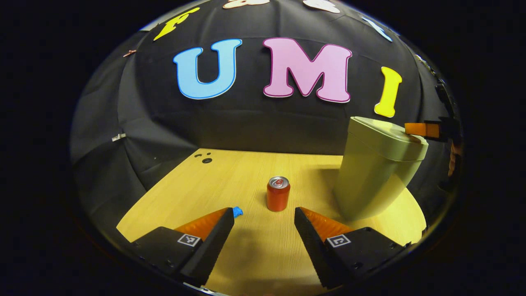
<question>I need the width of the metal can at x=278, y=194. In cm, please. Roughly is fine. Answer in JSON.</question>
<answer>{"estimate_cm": 6}</answer>
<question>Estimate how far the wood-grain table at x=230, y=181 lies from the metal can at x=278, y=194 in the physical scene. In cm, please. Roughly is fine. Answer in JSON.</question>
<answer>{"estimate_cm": 24}</answer>
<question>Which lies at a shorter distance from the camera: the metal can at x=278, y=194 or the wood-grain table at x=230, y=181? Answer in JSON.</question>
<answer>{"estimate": "metal can"}</answer>
